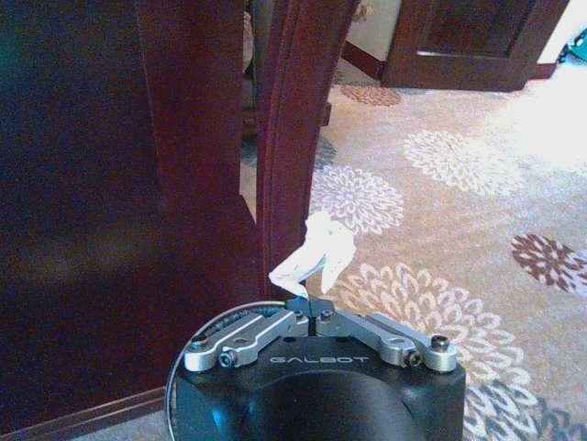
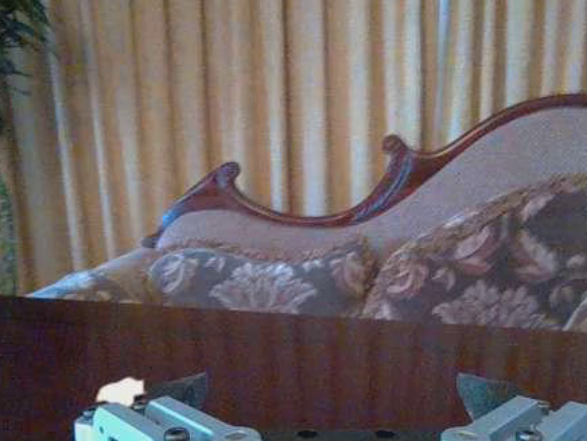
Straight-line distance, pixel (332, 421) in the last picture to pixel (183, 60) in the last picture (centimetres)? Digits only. 222.2
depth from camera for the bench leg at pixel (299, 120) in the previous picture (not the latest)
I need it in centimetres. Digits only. 39.4
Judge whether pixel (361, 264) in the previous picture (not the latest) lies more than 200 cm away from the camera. No
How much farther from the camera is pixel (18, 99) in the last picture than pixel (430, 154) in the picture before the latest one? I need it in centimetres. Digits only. 125.5
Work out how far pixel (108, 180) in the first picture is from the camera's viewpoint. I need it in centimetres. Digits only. 72.3
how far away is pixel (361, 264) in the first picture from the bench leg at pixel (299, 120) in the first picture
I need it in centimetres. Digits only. 55.0
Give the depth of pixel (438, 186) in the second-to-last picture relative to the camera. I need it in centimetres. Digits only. 117.3
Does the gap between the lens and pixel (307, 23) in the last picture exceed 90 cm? Yes
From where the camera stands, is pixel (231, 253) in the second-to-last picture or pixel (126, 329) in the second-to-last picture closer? pixel (126, 329) in the second-to-last picture
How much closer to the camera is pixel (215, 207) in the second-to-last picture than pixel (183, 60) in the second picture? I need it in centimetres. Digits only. 149.5
